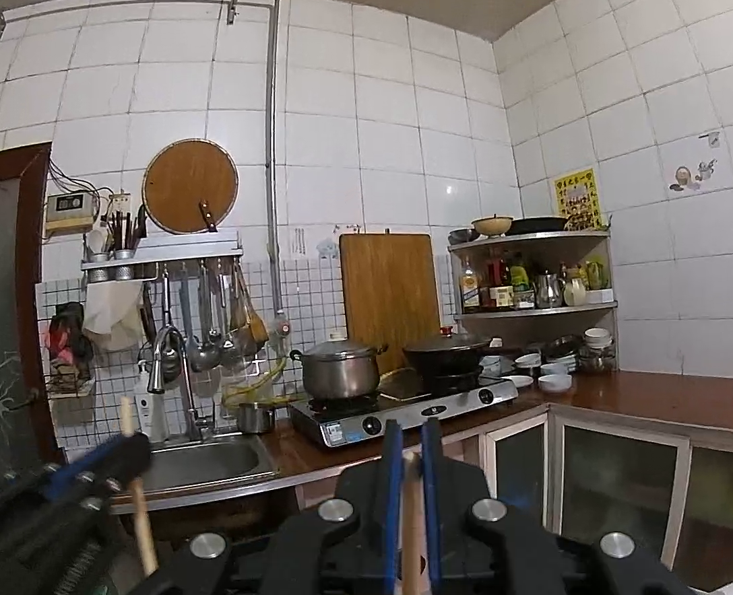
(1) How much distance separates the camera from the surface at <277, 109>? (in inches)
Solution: About 62.3 inches
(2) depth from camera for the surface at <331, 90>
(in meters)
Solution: About 1.696 meters
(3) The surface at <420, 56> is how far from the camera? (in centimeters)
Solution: About 191.9 centimeters
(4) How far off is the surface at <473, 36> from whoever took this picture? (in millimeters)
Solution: About 2104 millimeters
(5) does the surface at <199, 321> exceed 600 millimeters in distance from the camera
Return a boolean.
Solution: True
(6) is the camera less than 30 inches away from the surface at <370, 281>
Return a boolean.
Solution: False
